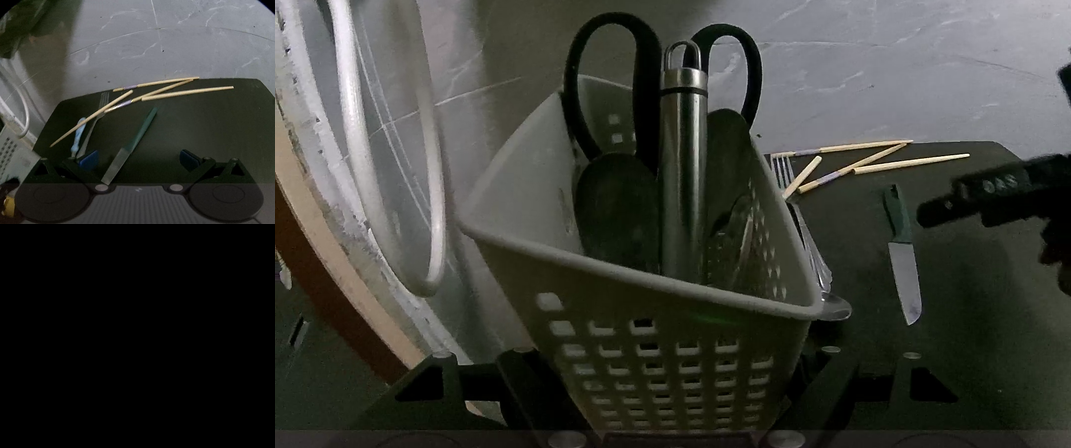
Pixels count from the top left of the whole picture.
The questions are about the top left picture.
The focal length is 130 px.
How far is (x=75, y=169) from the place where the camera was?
74 mm

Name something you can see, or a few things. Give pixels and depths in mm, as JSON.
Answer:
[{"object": "dark mat", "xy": [206, 129], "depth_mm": 198}, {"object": "knife", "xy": [130, 146], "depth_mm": 206}]

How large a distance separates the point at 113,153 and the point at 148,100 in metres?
0.14

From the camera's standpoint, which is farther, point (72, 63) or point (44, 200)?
point (72, 63)

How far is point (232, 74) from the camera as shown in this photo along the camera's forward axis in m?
0.27

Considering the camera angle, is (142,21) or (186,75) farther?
(186,75)

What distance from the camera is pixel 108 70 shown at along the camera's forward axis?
311mm

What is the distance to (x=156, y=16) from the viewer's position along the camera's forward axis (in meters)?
0.20

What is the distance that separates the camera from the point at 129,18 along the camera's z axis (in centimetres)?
20.9

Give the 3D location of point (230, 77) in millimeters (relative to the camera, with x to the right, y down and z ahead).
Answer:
(257, -116, 277)

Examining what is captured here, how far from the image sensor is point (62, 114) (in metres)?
0.33

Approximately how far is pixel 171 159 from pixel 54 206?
0.553ft

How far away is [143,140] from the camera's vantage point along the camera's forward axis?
213 millimetres

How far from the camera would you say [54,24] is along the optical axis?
20.1cm

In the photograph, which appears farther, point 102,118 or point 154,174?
point 102,118

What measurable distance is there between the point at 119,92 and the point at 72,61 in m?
0.16

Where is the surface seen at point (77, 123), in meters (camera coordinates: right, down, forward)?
(-0.149, 0.011, 0.282)

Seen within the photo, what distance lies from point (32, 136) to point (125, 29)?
0.61m
